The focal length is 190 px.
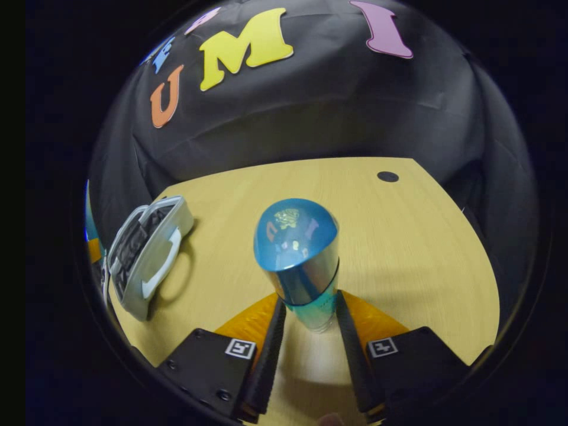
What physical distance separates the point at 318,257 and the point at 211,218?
0.411m

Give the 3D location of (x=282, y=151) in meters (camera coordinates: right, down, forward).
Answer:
(-0.009, -0.248, 0.662)

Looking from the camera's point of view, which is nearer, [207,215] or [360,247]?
[360,247]

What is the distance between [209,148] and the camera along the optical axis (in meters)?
0.708

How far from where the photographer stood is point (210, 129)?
649mm

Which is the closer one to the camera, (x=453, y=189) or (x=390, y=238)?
(x=390, y=238)

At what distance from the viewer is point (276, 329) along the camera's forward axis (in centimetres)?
9.6

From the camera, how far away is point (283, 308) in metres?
0.123

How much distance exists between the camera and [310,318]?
118mm

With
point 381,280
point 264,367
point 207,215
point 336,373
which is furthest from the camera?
point 207,215

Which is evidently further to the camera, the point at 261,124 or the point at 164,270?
the point at 261,124

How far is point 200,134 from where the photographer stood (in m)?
0.667

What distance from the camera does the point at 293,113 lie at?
56.0cm

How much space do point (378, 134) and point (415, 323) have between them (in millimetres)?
599

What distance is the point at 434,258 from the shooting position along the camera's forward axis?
0.698 ft

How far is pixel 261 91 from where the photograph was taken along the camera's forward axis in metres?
0.521

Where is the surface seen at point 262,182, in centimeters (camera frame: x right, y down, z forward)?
(-6.0, -9.6, 52.8)

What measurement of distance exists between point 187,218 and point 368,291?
396 mm

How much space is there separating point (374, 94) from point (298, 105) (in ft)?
0.795

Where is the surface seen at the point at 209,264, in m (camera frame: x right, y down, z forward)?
(-0.134, 0.099, 0.313)

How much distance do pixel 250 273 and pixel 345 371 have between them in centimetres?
20.3

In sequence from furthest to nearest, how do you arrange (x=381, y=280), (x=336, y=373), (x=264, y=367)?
(x=381, y=280)
(x=336, y=373)
(x=264, y=367)

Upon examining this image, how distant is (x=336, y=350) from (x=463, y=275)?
21.2cm
